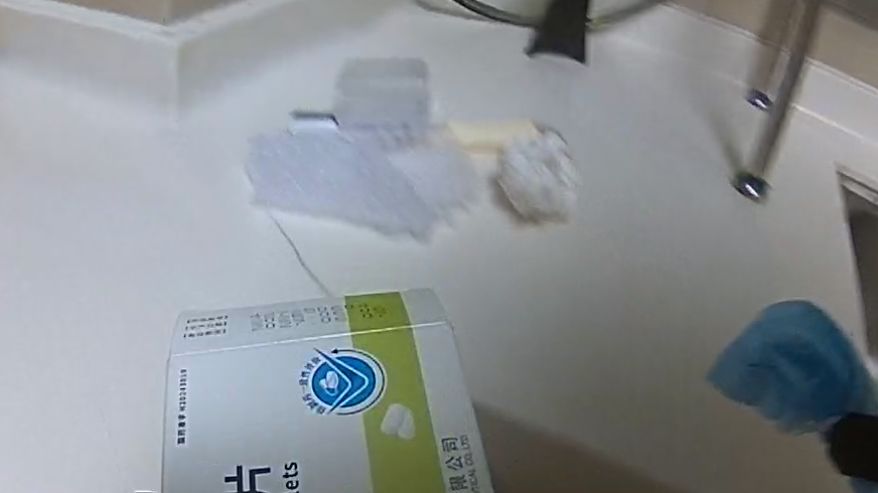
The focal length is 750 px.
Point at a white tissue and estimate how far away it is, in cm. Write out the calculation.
Pixel: (539, 180)
Edge pixels: (521, 138), (554, 219)
Size in pixels = √((554 - 521)² + (219 - 138)²) = 87 px
True size ≈ 4.9 cm
Depth = focal length · true size / size in pixels = 750 · 4.9 / 87 = 42.2 cm
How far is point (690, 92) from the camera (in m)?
0.621
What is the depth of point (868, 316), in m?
0.587
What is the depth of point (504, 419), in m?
0.290
